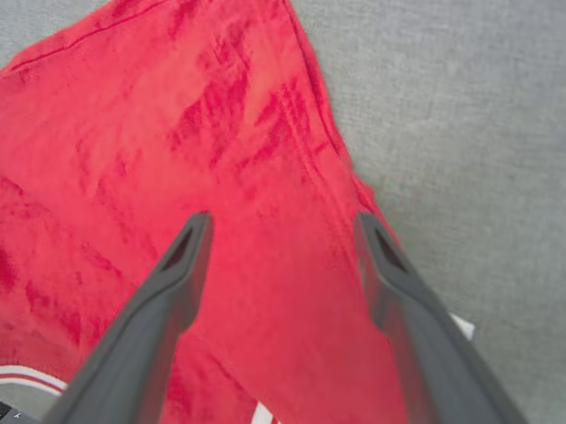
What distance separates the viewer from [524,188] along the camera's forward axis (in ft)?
0.568

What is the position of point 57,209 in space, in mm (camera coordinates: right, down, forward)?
(-132, -2, 205)

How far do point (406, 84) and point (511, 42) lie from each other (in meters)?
0.056

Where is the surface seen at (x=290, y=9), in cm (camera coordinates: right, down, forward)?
(0.4, -11.2, 19.4)

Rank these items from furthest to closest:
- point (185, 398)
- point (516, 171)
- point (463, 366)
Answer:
1. point (185, 398)
2. point (516, 171)
3. point (463, 366)

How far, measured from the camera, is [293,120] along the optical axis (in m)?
0.187

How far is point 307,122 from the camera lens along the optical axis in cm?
18.6

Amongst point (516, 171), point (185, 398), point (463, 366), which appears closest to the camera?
point (463, 366)

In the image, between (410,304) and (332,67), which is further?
(332,67)

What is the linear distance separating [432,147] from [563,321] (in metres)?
0.103

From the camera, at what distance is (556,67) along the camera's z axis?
0.570ft

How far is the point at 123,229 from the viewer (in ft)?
0.652

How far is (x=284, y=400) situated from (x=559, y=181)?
174mm

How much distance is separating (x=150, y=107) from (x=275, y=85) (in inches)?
2.84

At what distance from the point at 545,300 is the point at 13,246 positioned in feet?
0.987

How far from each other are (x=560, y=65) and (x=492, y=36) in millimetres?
36

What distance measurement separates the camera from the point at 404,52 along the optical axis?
0.605 feet

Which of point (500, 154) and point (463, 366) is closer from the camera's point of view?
point (463, 366)

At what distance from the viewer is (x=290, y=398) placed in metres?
0.184

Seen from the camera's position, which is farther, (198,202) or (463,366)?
(198,202)

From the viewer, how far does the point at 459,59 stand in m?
0.180

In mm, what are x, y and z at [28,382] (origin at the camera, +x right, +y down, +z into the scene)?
(-159, 106, 217)

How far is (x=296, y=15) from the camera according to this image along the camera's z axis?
0.194 metres
